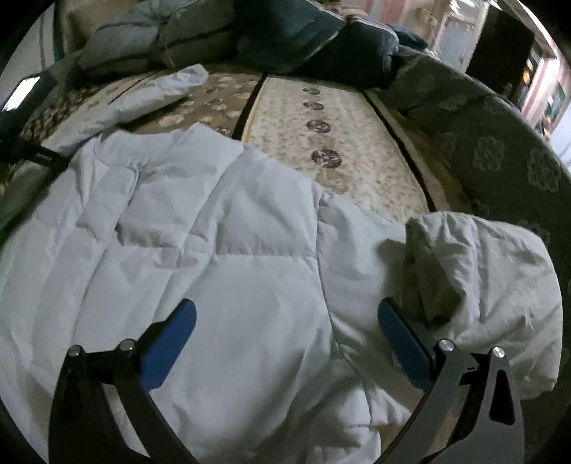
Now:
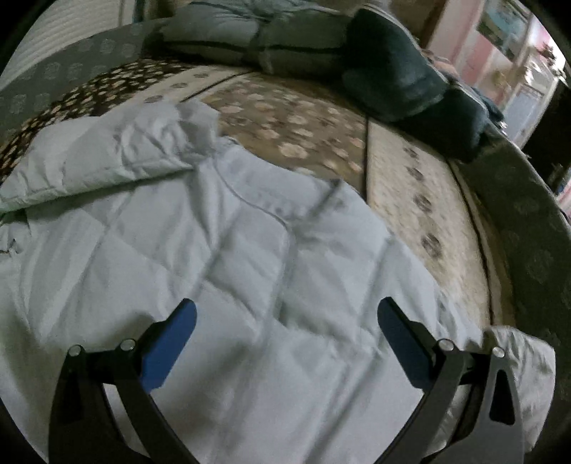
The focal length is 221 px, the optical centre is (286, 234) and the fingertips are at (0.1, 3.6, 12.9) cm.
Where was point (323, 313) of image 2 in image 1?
[149, 227]
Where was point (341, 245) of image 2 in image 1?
[178, 169]
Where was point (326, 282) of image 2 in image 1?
[155, 202]
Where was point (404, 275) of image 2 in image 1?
[252, 178]
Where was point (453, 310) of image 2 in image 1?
[344, 207]
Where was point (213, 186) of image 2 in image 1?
[89, 164]
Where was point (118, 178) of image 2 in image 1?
[36, 184]
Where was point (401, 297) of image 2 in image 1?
[248, 200]
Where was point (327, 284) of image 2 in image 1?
[156, 203]
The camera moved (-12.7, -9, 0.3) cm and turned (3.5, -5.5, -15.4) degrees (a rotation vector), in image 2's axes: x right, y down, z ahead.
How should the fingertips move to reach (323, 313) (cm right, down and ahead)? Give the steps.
Match in image 1: (149, 227)
Lens distortion: too large to triangulate
Estimated depth: about 17.3 cm
Right of the camera: about 3.1 cm
Down from the camera: about 6.5 cm
Offset = (right, down, depth) - fingertips = (3.1, 6.5, 17.3) - (0.1, 3.6, 12.9) = (3.0, 2.9, 4.4) cm
If I closed now, would that point be between the fingertips? no
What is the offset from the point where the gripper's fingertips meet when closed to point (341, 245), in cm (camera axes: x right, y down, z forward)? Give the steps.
Match in image 1: (178, 169)
Lens distortion: too large to triangulate
Estimated depth: about 21.4 cm
Right of the camera: about 5.5 cm
Down from the camera: about 1.0 cm
Offset = (right, down, depth) - fingertips = (5.5, 1.0, 21.4) - (0.1, 3.6, 12.9) = (5.4, -2.6, 8.5) cm
If I closed now, would that point be between the fingertips? no
